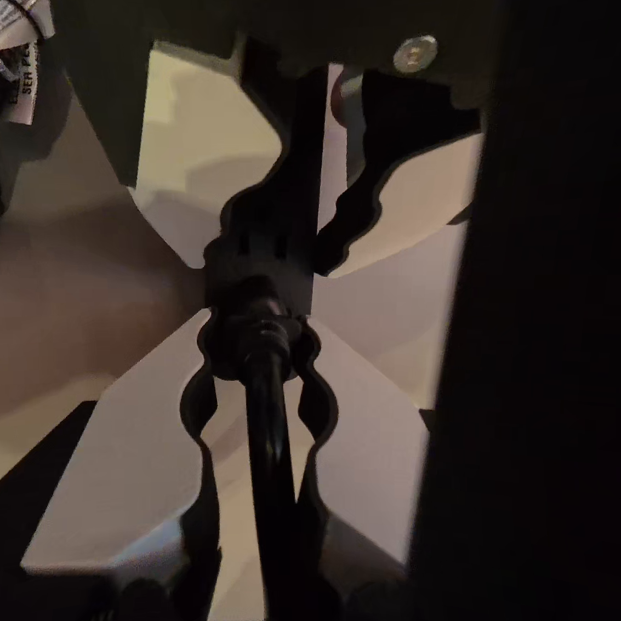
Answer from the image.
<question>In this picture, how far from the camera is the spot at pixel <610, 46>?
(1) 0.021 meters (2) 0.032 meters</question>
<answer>2</answer>
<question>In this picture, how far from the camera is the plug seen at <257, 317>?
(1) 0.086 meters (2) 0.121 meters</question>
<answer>2</answer>
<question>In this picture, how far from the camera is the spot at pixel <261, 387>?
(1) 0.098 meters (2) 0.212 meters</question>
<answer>1</answer>
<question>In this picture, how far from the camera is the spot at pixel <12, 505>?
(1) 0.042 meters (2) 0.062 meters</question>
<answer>2</answer>
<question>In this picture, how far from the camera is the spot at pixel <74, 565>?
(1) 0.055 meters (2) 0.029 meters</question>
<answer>1</answer>
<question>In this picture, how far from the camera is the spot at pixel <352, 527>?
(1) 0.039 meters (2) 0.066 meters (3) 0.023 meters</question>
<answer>2</answer>
